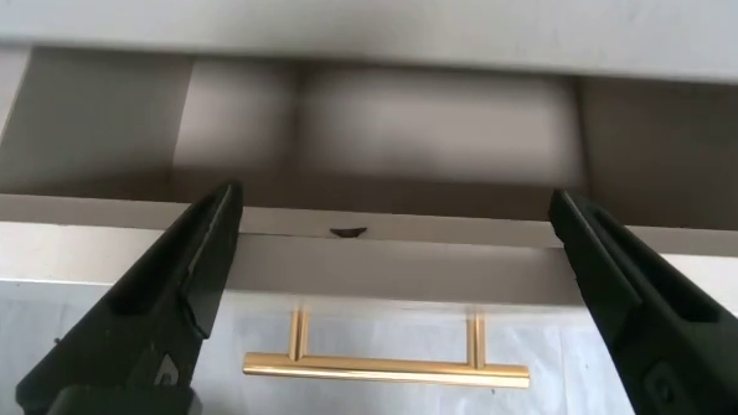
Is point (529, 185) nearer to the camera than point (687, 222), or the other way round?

Point (687, 222)

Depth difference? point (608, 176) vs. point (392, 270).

0.145 m

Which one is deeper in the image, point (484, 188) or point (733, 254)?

Point (484, 188)

